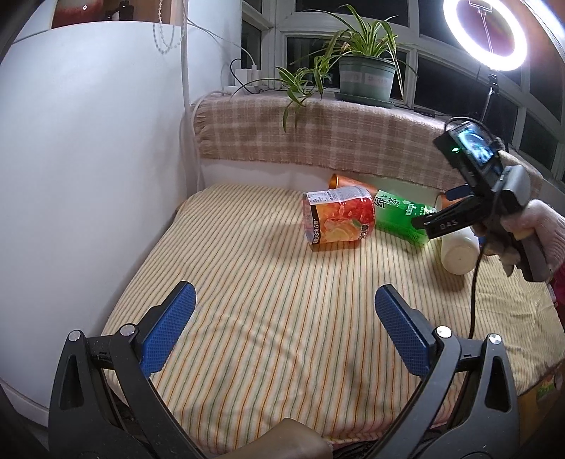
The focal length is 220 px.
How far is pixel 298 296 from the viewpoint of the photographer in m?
0.260

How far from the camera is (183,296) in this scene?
0.091 m

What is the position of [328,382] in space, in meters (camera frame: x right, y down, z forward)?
(0.045, 0.157, 0.172)

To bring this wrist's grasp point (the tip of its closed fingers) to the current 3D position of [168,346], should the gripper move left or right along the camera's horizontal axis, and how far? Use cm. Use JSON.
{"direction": "left", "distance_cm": 4.7}

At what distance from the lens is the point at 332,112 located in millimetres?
357

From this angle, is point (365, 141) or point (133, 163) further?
point (365, 141)

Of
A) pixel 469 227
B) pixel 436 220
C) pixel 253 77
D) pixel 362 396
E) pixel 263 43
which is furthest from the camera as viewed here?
pixel 263 43

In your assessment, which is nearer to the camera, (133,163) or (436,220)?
(436,220)

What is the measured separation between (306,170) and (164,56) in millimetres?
389

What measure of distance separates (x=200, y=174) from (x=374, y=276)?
0.435m

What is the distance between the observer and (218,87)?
0.492m

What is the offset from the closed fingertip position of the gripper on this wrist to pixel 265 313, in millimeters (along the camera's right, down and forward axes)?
(-21, 70, 109)

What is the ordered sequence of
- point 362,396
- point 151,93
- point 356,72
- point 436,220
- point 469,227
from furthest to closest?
1. point 356,72
2. point 151,93
3. point 469,227
4. point 436,220
5. point 362,396

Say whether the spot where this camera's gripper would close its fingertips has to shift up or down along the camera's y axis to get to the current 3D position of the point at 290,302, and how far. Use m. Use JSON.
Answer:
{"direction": "down", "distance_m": 0.060}

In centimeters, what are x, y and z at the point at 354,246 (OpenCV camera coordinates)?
(11.4, 3.6, 33.4)

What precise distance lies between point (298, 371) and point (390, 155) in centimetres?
39.7

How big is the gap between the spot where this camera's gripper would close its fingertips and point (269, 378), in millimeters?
127

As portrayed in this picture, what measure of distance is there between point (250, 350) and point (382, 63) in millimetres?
564

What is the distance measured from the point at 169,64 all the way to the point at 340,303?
1.693 ft

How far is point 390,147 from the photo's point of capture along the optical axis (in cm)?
36.8

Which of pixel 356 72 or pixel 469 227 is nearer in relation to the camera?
pixel 469 227

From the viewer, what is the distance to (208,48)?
1.282 ft

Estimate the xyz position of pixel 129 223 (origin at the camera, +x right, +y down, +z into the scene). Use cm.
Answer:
(-27.3, -0.1, 31.8)

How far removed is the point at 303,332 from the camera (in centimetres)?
22.1

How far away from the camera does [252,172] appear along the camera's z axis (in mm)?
477

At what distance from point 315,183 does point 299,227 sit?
0.434 feet

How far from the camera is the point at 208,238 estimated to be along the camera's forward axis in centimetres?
34.7
